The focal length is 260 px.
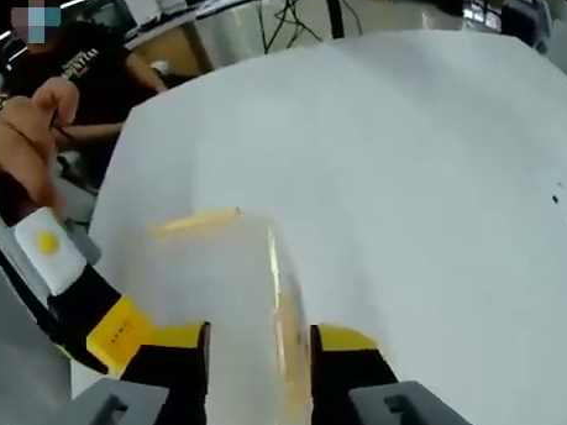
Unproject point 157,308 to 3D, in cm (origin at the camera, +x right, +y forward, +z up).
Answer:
(-11.6, 21.3, -9.1)

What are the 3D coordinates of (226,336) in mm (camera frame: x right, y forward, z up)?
(-44, 190, -100)

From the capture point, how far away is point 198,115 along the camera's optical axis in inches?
15.35

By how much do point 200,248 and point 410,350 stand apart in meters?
0.205

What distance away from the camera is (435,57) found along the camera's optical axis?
38.4 cm

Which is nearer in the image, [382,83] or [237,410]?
[237,410]

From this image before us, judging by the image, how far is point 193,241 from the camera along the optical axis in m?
0.249

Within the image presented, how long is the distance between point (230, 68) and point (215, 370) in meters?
0.532

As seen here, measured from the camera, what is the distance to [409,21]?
96.24 inches

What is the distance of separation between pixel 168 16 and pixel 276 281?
2262mm

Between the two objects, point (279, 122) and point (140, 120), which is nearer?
point (279, 122)

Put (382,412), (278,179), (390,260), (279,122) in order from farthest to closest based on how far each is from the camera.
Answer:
(279,122) → (278,179) → (390,260) → (382,412)

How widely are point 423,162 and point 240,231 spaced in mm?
204

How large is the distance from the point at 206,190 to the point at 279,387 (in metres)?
0.214

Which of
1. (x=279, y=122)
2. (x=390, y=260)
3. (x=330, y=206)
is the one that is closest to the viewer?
(x=390, y=260)

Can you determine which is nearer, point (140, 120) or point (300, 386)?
point (300, 386)

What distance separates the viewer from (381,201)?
0.766ft

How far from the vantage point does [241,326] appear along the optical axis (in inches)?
7.58

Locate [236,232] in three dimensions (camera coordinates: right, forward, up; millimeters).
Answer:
(-44, 245, -19)

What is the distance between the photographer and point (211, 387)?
0.544ft

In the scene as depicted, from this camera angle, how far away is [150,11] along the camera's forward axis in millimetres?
2806

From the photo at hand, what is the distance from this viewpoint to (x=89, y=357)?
0.121 metres

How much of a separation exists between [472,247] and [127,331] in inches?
9.90
